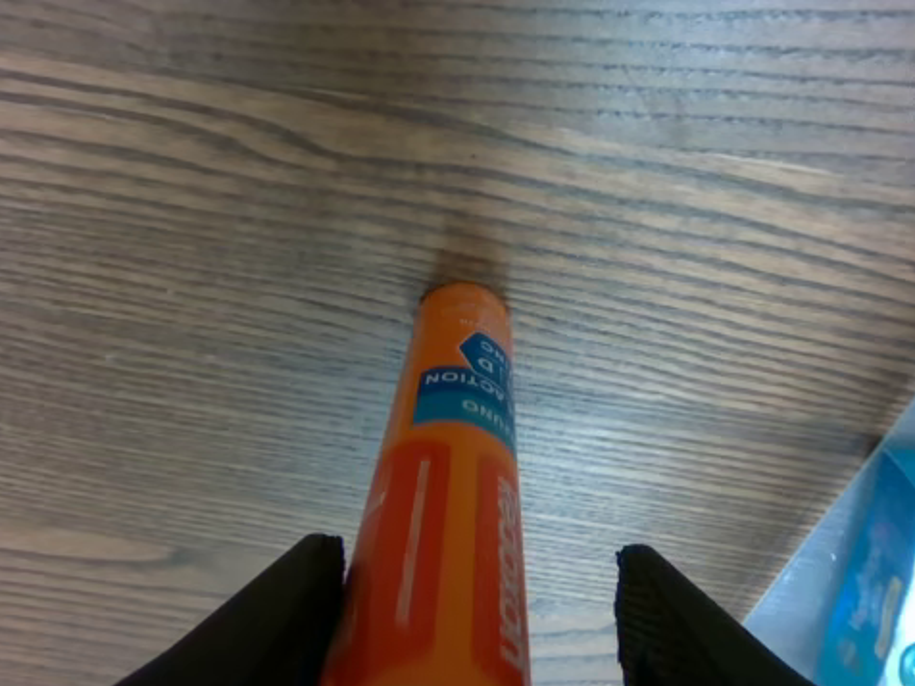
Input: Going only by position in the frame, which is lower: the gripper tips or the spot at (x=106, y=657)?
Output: The spot at (x=106, y=657)
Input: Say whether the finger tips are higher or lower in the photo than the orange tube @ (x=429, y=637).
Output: Higher
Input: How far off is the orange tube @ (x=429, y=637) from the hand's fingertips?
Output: Around 23 millimetres
